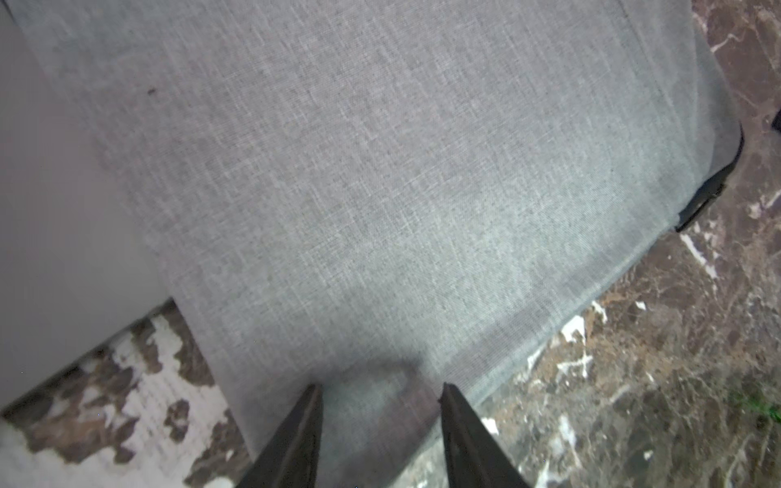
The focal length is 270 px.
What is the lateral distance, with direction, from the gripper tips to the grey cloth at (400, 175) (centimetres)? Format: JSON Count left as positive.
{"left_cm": -0.7}
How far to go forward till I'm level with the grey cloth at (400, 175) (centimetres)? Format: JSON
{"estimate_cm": 4.3}
